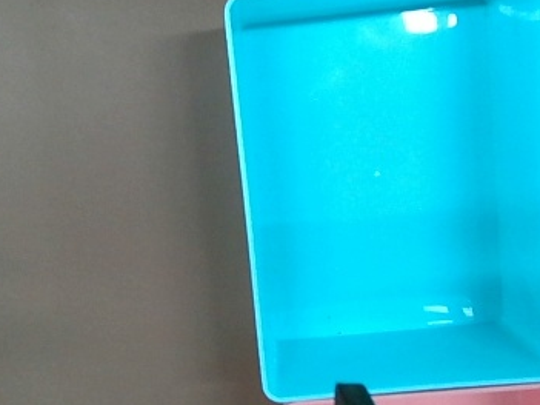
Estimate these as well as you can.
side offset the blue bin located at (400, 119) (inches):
right: 7.6
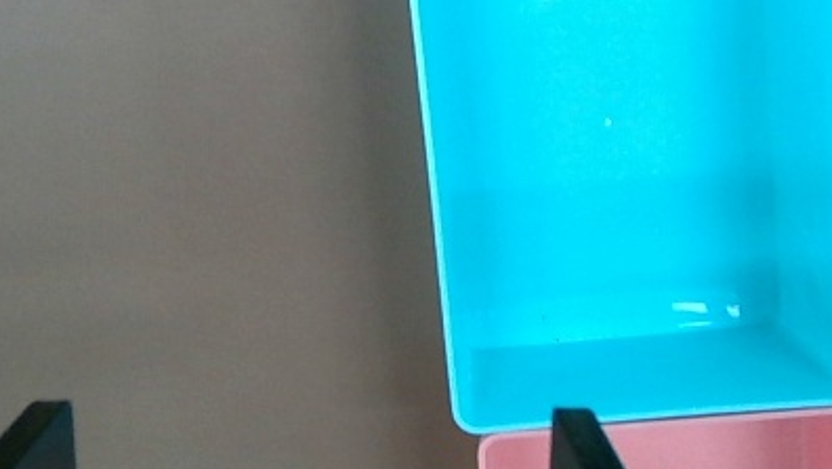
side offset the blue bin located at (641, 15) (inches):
right: 7.6
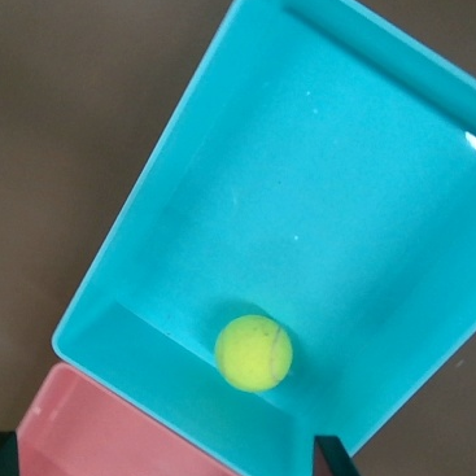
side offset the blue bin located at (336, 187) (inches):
right: 4.9
